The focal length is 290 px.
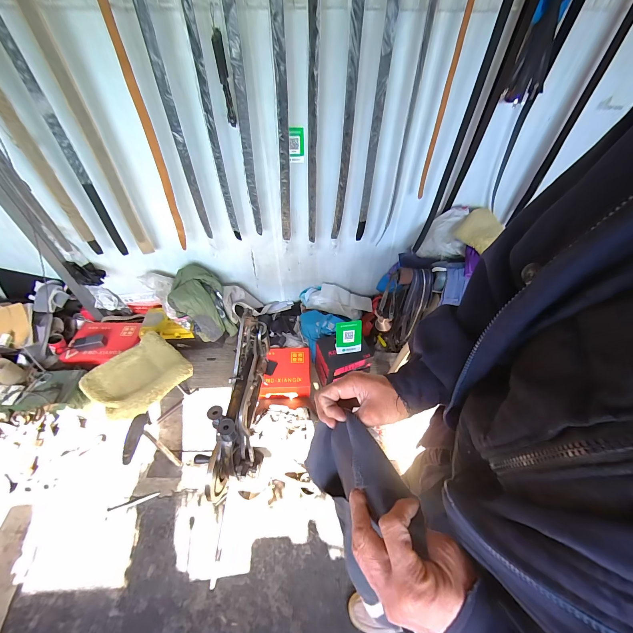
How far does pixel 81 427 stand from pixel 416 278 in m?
1.420

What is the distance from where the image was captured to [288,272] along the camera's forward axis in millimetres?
1382

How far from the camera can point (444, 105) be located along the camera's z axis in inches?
30.97

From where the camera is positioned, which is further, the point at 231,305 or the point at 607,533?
the point at 231,305

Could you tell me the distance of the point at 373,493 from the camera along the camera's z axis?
0.966 feet

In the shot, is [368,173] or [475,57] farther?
[368,173]

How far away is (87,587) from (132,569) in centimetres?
11.7

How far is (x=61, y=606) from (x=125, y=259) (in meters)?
1.114

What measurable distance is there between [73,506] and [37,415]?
1.173ft

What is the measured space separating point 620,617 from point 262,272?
135.8 cm

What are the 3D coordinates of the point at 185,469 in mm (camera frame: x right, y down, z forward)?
(-496, 578, 1083)

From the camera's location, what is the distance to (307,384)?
125.6 cm

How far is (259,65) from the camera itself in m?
0.675

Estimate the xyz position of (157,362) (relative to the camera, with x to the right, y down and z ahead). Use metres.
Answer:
(-0.629, 0.181, 1.127)

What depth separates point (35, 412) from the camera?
1058 mm

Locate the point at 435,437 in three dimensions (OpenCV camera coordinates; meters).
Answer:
(0.187, 0.191, 0.450)

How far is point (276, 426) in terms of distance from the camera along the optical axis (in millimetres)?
1120

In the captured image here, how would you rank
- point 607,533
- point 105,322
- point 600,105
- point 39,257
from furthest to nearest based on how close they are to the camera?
point 105,322, point 39,257, point 600,105, point 607,533

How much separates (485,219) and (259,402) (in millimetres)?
1187

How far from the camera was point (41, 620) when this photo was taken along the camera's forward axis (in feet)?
2.588

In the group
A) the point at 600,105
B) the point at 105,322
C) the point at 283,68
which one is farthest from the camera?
the point at 105,322

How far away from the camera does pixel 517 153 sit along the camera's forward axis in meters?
0.893

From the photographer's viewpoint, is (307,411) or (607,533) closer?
(607,533)
